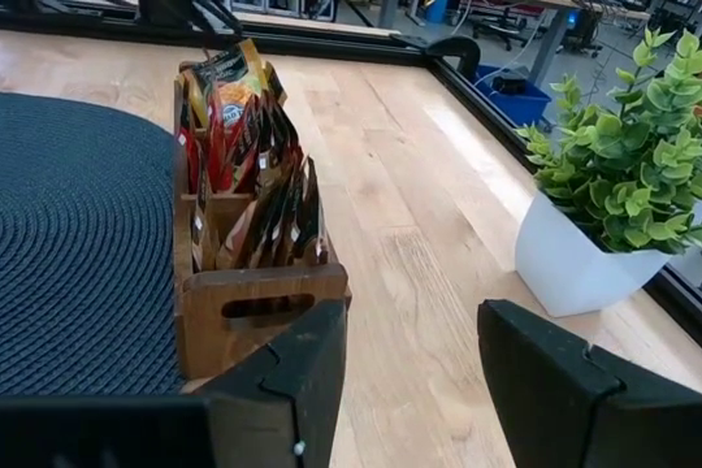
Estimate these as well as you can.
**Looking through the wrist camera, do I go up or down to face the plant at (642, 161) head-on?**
up

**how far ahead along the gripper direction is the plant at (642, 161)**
about 11.5 centimetres

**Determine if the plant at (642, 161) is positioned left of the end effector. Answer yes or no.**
no

